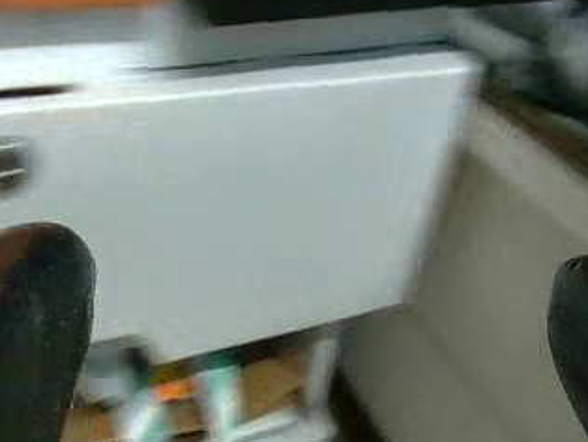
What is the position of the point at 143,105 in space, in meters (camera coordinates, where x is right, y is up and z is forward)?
(-0.058, 0.044, 0.289)

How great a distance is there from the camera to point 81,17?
0.931 ft

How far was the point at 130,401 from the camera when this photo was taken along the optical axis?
43.2 cm

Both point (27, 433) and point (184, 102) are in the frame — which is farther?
point (184, 102)

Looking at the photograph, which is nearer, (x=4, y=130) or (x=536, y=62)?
(x=4, y=130)

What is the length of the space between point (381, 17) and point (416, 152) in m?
0.067

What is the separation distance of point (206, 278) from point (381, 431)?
0.263 m

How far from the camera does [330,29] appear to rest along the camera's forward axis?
33.3 centimetres

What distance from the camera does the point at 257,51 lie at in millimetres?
323

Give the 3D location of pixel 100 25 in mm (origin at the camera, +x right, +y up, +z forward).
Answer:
(-74, 74, 289)

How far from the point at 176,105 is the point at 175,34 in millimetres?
31

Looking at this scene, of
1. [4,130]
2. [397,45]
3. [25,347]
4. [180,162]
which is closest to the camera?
[25,347]

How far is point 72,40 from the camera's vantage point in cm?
28.9

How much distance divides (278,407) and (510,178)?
0.227 m

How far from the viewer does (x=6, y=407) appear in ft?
0.229

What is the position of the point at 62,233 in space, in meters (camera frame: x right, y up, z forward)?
(-0.029, -0.002, 0.096)

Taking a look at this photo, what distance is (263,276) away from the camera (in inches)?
14.68

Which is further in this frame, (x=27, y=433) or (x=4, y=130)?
(x=4, y=130)

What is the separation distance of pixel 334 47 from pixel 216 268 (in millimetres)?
114

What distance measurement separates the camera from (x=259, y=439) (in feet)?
1.685

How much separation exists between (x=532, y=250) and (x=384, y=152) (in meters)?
0.080

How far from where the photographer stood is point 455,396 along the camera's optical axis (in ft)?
1.462

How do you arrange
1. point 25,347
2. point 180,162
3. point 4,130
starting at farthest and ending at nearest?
1. point 180,162
2. point 4,130
3. point 25,347
